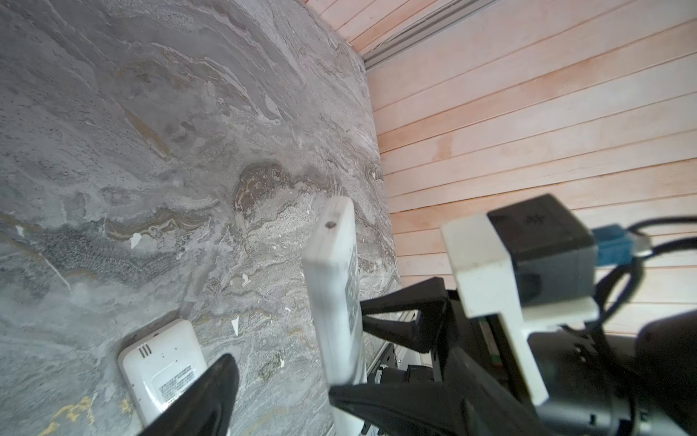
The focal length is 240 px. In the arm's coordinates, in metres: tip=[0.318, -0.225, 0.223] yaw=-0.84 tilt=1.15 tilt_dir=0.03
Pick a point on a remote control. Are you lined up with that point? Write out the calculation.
Remote control: at (334, 302)
Spot straight below the gripper: (132, 335)
Gap right in the picture ≈ 0.007 m
Gap up in the picture ≈ 0.022 m
Picture right, in the arm's axes = (cos(yaw), sin(yaw)) = (cos(-0.84), sin(-0.84)) = (0.667, -0.745)
Picture up, in the arm's axes = (-sin(yaw), cos(yaw)) = (0.745, 0.667)
Move = gap right × picture right + gap up × picture up = 0.007 × (0.667, -0.745) + 0.022 × (0.745, 0.667) = (0.021, 0.009) m
Goal = tip + move = (0.318, -0.225) + (0.021, 0.009) = (0.339, -0.216) m
Length of the move = √(0.021² + 0.009²) = 0.023 m
Lined up (within 0.02 m)? 0.023 ≥ 0.02, so no
